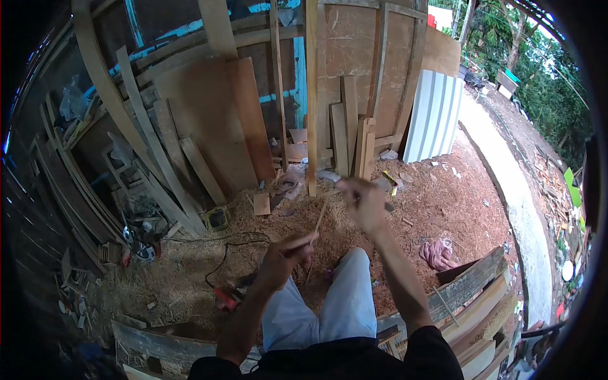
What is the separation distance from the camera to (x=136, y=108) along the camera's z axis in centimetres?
67.8

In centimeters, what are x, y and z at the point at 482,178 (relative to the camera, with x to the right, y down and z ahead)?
(202.1, -5.2, 146.4)

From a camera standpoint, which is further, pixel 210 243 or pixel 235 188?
pixel 235 188

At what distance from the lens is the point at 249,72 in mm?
784

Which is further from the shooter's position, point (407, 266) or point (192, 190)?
point (192, 190)

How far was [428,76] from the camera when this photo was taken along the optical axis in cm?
105.7

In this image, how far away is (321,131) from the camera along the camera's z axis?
1.181 metres

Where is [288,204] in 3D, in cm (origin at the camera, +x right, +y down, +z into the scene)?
(-9.0, 14.2, 127.3)

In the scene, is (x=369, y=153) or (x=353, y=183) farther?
(x=369, y=153)

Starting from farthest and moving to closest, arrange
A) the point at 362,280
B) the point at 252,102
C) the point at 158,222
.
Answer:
the point at 158,222
the point at 252,102
the point at 362,280

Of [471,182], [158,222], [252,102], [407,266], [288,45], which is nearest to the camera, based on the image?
[407,266]

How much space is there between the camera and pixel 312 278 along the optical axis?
3.431 feet

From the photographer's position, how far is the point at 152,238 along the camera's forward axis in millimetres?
1056

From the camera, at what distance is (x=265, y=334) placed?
428 millimetres

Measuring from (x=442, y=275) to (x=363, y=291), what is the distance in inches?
32.80

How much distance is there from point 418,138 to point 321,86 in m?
0.964

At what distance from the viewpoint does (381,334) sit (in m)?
0.472

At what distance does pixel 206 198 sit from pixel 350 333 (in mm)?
1158

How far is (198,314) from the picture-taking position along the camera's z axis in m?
0.848

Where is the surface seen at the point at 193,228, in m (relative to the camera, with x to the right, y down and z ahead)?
(-0.706, 0.294, 1.104)

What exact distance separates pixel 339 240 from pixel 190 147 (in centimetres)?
103.8

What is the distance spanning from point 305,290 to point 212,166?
908 millimetres

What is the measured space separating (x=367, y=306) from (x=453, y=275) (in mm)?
851
